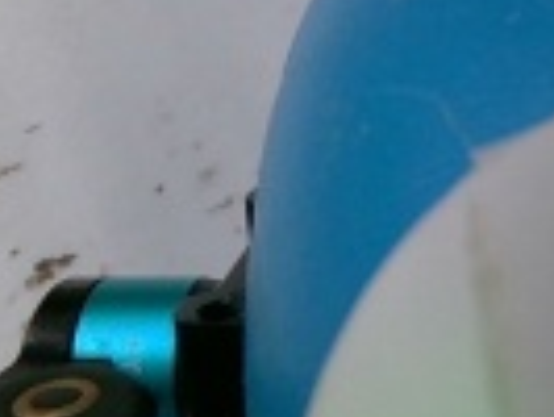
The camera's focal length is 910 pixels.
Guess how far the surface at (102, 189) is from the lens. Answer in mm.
293mm
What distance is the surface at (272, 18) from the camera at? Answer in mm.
288mm
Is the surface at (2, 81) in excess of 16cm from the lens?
yes
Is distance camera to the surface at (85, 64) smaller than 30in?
yes
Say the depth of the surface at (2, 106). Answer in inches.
12.1in
